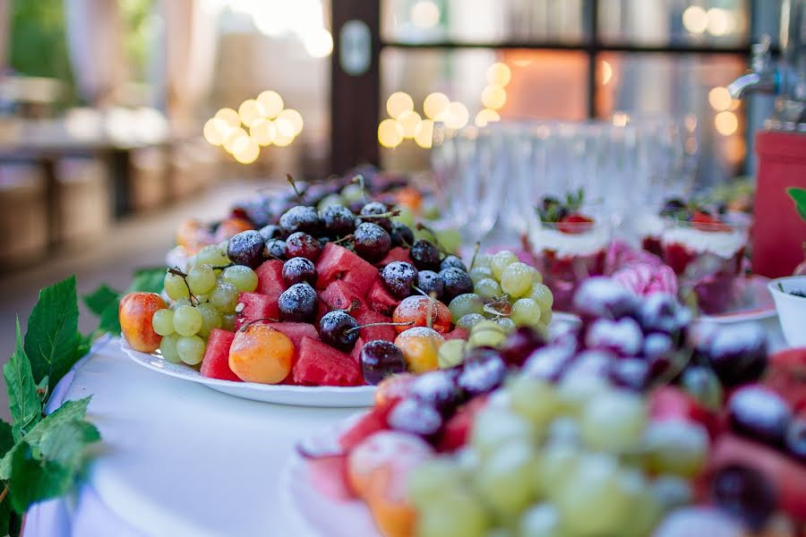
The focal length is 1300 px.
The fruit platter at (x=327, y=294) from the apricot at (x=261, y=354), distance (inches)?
3.1 inches
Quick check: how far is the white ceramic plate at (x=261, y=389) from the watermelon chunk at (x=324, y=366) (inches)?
1.7 inches
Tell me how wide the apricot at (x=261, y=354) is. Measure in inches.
1.6 inches
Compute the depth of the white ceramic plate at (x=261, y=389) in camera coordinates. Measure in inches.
31.4 inches
